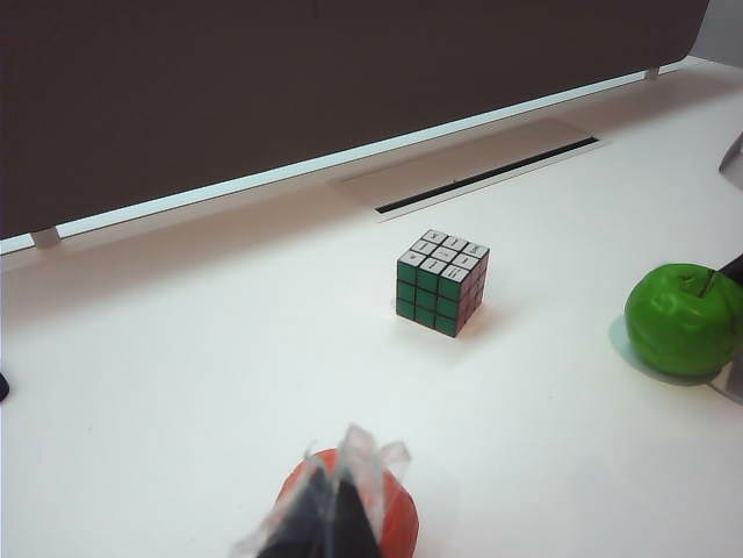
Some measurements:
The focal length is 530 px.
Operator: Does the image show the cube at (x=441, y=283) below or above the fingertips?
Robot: above
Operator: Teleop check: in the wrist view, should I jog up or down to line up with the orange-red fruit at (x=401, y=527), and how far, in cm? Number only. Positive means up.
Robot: -14.3
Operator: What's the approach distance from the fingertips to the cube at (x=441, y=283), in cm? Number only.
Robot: 29.1
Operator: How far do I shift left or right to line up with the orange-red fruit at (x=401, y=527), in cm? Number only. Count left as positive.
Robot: -1.8
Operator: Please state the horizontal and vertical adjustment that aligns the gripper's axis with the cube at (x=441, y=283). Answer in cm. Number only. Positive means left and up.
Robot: (-5.3, -12.0)
